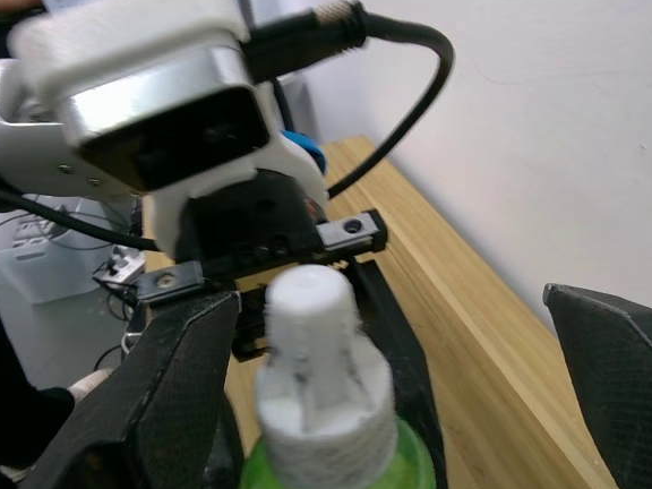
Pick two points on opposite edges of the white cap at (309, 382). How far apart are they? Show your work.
Physical size ≈ 2.5 cm
Edge pixels: (256, 388), (391, 375)
Apparent size = sqrt((391 - 256)^2 + (388 - 375)^2) = 136 px
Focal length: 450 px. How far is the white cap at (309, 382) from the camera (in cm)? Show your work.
Distance = focal length * physical size / apparent size = 450 * 2.5 / 136 = 8.3 cm
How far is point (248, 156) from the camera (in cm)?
12.3
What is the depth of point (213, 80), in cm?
8.8
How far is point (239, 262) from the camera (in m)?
0.125
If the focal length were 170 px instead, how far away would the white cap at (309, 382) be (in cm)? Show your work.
Distance = focal length * physical size / apparent size = 170 * 2.5 / 136 = 3.1 cm
